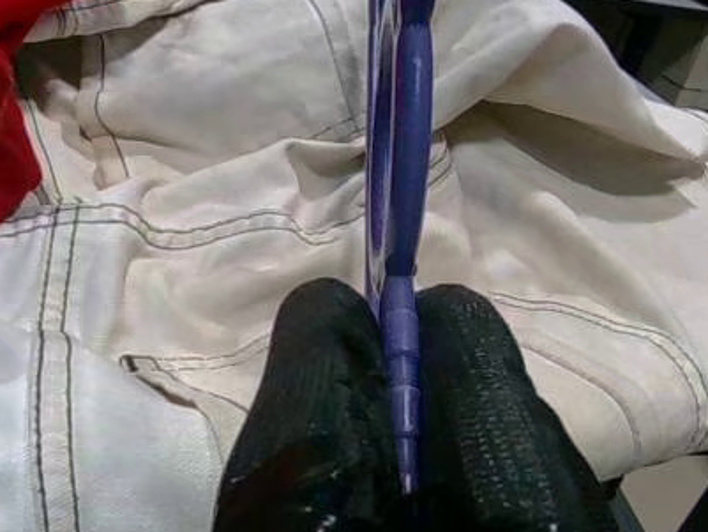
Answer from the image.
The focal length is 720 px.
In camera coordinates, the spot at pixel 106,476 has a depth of 15 cm.
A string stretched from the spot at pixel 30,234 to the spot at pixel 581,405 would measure 17 cm.
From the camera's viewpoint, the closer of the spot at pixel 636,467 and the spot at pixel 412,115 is the spot at pixel 412,115.
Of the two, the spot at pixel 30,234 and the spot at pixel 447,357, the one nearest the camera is the spot at pixel 447,357.
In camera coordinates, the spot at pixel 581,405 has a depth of 19 cm.
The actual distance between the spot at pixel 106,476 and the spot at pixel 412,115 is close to 11 cm.
